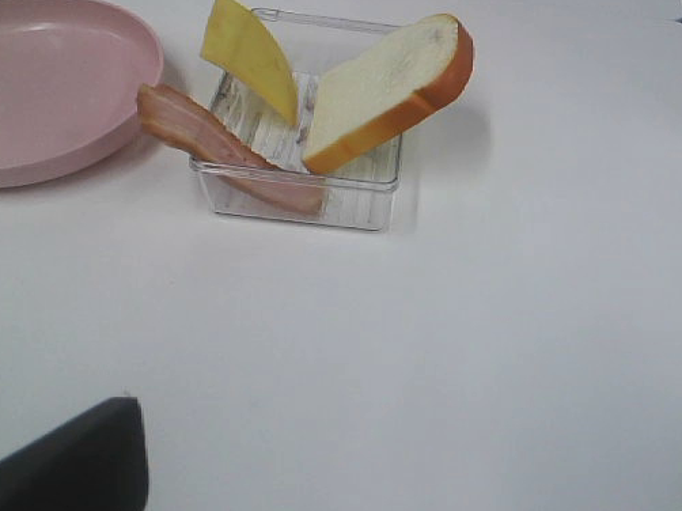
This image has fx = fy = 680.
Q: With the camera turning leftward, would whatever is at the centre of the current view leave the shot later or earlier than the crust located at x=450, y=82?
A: Later
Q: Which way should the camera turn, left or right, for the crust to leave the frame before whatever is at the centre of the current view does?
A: Left
